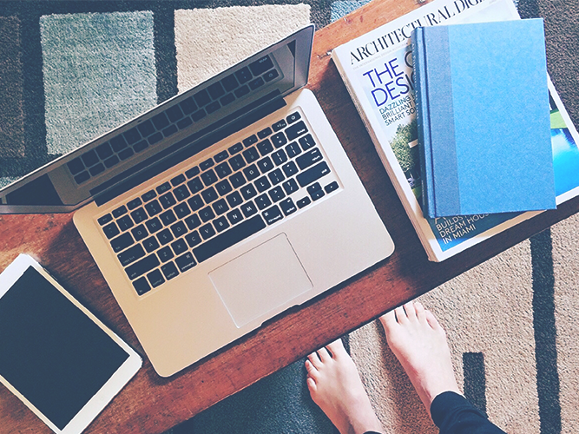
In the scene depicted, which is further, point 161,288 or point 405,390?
point 405,390

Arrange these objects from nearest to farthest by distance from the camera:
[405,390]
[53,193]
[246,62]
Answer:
1. [246,62]
2. [53,193]
3. [405,390]

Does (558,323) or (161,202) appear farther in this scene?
(558,323)

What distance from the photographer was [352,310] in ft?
2.04

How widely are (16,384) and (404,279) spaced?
1.83 ft

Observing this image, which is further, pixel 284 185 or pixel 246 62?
pixel 284 185

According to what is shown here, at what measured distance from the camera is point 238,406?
104cm

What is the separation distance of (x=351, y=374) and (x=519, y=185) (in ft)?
2.04

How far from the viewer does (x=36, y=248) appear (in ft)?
2.06

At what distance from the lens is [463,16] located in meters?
0.61

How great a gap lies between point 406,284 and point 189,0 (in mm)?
859

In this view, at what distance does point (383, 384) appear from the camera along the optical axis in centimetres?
104

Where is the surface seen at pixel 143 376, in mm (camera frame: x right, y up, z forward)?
(-209, -229, 616)

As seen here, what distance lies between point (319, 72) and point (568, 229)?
80 cm

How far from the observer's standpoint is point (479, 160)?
1.90 ft

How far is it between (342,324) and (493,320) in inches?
24.0

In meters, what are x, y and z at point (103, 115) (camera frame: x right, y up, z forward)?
(-0.45, 0.25, 1.04)

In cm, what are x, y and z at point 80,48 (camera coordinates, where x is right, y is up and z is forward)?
(-51, 41, 105)

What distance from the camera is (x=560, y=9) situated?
3.45 feet

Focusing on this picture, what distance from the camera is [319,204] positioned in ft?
1.95

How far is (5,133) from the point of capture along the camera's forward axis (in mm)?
1041

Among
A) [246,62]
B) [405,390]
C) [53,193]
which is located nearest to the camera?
[246,62]

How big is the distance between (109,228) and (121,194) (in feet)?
0.16
